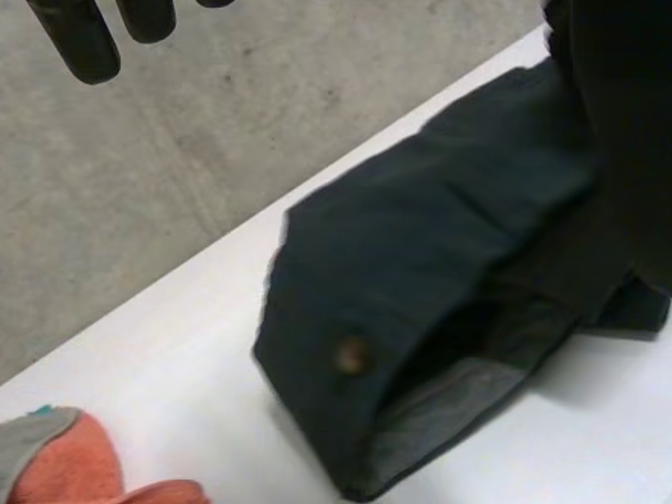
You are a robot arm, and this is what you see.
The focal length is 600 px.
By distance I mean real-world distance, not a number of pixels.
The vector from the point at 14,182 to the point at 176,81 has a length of 19.4 centimeters.
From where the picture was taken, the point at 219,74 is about 66.3 centimeters away.
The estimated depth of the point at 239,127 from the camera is 68.6 centimeters.
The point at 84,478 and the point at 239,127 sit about 44.0 centimeters from each other.
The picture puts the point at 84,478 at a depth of 34.1 centimeters.
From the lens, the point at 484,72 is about 82.7 centimeters away.
